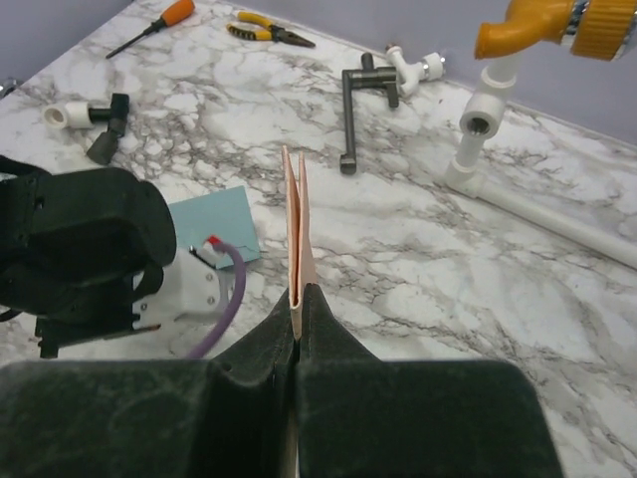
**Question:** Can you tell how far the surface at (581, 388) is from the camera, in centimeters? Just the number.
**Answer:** 40.4

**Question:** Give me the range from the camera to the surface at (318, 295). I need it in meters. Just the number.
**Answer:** 0.129

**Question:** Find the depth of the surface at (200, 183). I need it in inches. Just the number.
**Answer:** 21.1

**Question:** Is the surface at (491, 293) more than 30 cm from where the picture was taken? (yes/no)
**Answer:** yes

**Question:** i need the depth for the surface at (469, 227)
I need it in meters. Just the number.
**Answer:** 0.498

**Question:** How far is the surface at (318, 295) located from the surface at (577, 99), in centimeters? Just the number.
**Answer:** 60.8

